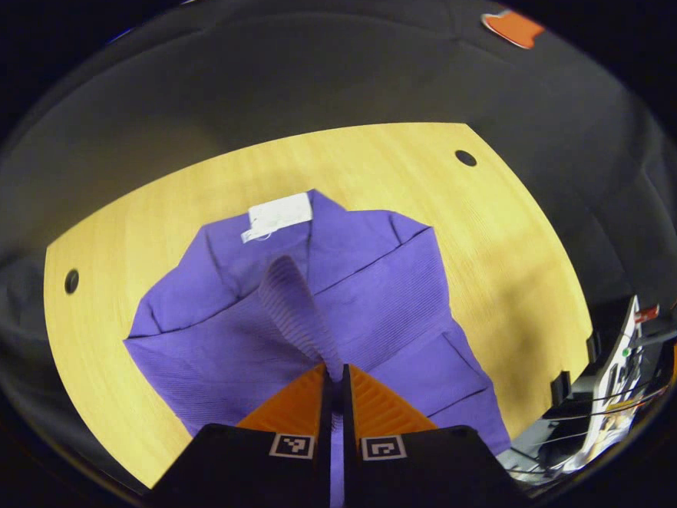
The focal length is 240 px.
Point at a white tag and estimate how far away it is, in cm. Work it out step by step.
Location: (279, 215)
Endpoints: (250, 224), (311, 207)
Apparent size = √((311 - 250)² + (224 - 207)²) = 63 px
Physical size ≈ 9.5 cm
Distance = focal length × physical size / apparent size = 240 × 9.5 / 63 = 36.2 cm
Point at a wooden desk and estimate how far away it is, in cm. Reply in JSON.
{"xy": [523, 243], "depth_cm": 38.8}
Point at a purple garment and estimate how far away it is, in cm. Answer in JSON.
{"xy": [377, 296], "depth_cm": 31.5}
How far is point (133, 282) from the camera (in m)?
0.296
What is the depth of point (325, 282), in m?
0.321
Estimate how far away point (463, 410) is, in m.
0.276
